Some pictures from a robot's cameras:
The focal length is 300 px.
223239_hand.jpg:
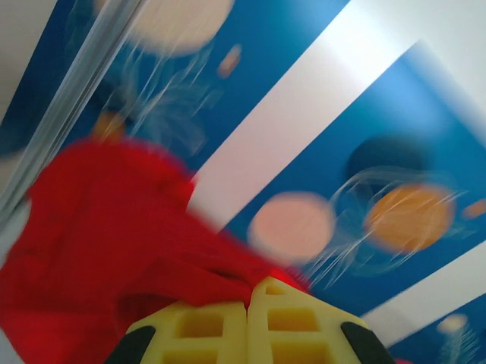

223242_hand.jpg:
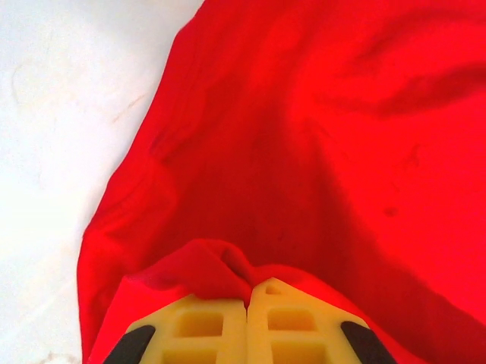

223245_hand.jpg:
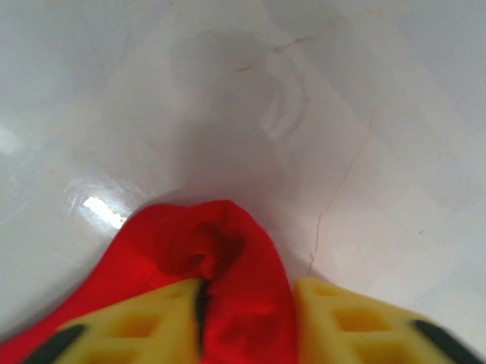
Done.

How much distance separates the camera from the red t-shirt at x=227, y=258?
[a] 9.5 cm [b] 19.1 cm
[a]
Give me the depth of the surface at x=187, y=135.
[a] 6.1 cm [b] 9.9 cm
[b]
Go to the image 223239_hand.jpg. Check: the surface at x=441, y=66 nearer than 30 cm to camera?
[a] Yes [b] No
[b]
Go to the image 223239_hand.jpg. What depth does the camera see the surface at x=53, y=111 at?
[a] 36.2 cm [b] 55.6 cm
[b]
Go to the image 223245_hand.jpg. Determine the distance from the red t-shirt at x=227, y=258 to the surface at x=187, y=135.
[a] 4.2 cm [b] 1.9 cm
[a]
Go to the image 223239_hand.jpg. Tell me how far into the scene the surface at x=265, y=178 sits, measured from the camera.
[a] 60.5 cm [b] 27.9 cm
[a]
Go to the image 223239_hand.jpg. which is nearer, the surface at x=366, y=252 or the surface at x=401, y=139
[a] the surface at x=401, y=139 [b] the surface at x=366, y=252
[a]
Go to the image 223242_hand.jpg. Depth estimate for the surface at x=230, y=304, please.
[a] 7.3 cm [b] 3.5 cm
[a]
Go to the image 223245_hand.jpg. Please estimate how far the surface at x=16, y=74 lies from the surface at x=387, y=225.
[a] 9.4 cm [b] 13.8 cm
[b]
